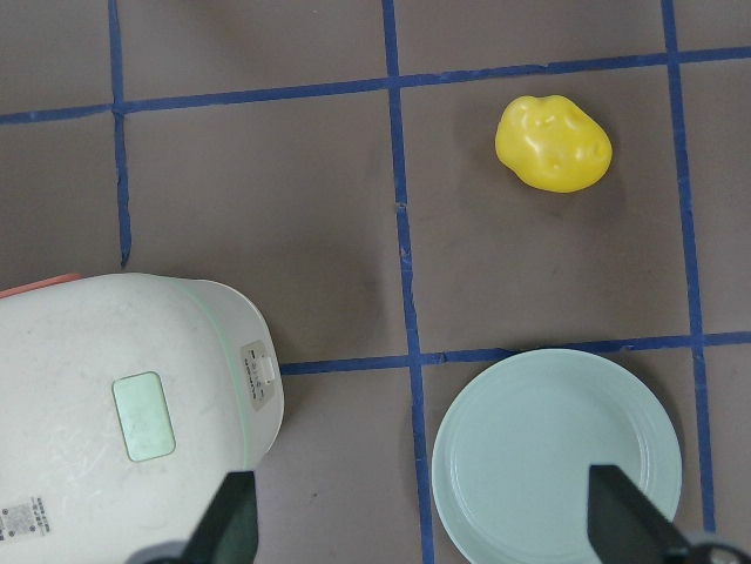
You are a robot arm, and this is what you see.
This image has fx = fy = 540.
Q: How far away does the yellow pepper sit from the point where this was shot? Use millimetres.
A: About 418 mm
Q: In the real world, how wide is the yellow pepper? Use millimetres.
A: About 94 mm
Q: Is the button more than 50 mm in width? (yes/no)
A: No
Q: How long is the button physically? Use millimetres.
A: About 45 mm
